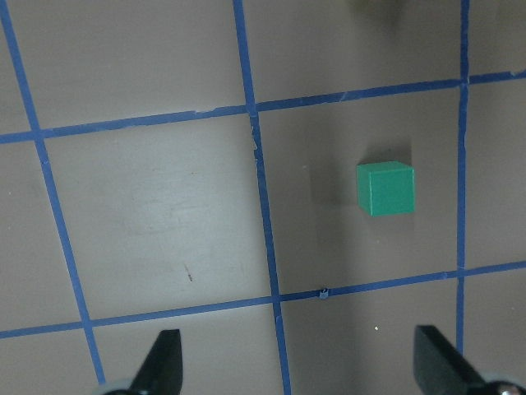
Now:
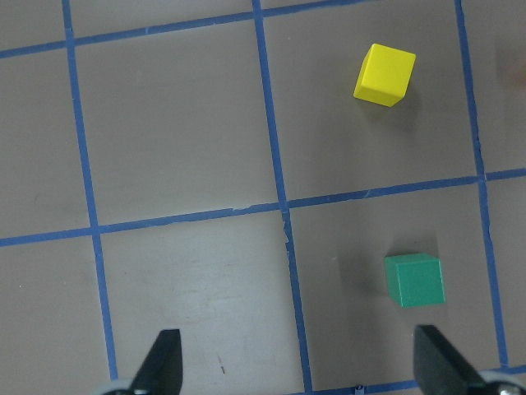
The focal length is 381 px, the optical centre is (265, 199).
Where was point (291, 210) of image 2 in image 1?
[260, 113]
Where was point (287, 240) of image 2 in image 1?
[255, 147]
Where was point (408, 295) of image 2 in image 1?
[379, 203]
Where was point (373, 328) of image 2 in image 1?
[340, 236]
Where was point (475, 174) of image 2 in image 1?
[458, 76]
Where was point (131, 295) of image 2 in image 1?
[87, 205]
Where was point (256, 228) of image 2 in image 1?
[221, 133]
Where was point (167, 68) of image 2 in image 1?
out of view
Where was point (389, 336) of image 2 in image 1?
[356, 242]
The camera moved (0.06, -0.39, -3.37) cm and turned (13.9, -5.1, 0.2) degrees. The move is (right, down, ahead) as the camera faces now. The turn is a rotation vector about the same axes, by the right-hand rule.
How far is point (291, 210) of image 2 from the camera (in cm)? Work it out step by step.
Same point in image 1: (260, 113)
Lens distortion: small
With the camera's turn undone = (260, 113) rotated by (-13.9, 5.1, -0.2) degrees = (294, 207)
Disparity in x = 294 − 291 = 3 px, too small to triangulate
Estimated depth ≈ 46.8 cm
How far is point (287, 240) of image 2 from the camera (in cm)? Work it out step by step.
Same point in image 1: (255, 147)
Lens distortion: small
With the camera's turn undone = (255, 147) rotated by (-13.9, 5.1, -0.2) degrees = (289, 240)
Disparity in x = 289 − 287 = 2 px, too small to triangulate
Estimated depth ≈ 46.9 cm
